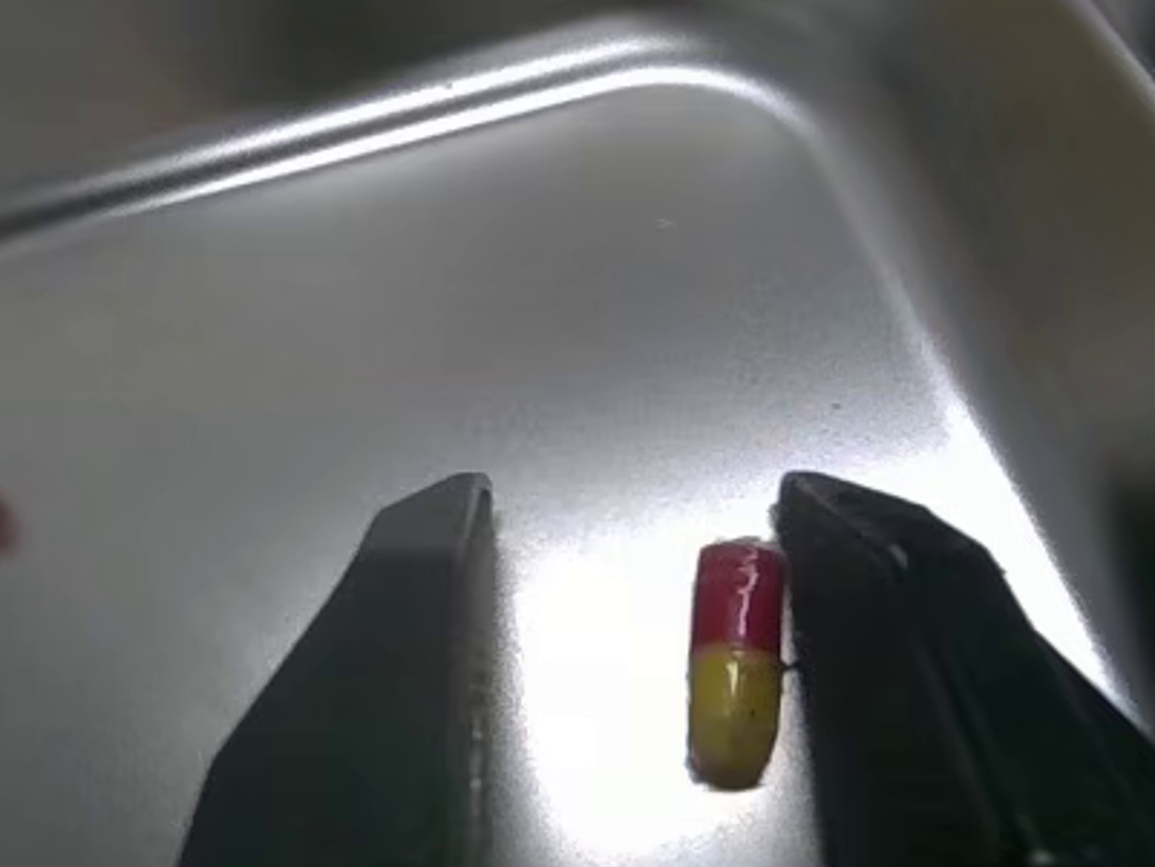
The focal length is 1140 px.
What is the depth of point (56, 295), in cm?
12.7
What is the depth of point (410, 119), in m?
0.13
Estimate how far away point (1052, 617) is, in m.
0.10
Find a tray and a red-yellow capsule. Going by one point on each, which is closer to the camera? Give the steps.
Tray: pixel (632, 128), depth ≈ 13.1 cm
Red-yellow capsule: pixel (733, 675), depth ≈ 9.4 cm
Comparison: 9.4 < 13.1
Answer: red-yellow capsule
